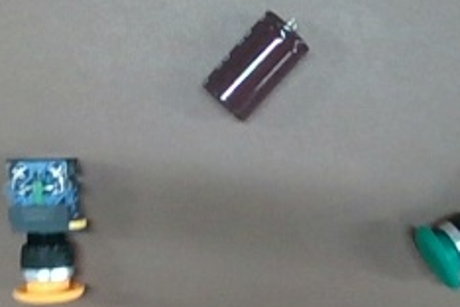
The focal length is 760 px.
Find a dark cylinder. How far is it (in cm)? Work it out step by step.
Pixel: (264, 56)
Opposite edges: (221, 104), (294, 24)
Span in pixels = √((294 - 221)² + (104 - 24)²) = 108 px
Real span ≈ 5.4 cm
Depth = focal length · real span / span in pixels = 760 · 5.4 / 108 = 38.0 cm
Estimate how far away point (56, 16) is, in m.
0.413
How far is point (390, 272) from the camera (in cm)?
42.4
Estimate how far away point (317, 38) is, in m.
0.404
